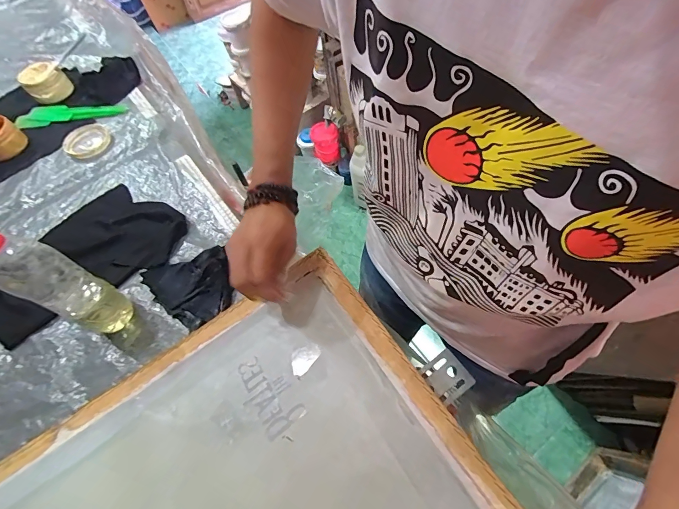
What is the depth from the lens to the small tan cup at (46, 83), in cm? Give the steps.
Edge pixels: (28, 65), (62, 101)
Physical span across the line of sight ≈ 12.3 cm
Span in pixels = √((62 - 28)² + (101 - 65)²) = 50 px
Focal length ≈ 360 px
Distance = focal length × physical span / span in pixels = 360 × 12.3 / 50 = 88.6 cm
